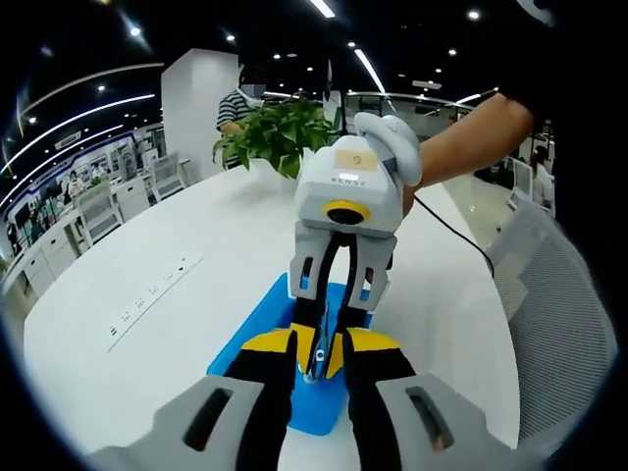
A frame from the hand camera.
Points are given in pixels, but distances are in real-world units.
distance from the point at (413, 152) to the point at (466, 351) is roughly 0.249 m
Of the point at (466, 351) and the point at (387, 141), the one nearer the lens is the point at (387, 141).
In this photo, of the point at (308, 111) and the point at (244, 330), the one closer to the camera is the point at (244, 330).
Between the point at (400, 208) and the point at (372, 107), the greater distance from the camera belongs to the point at (372, 107).
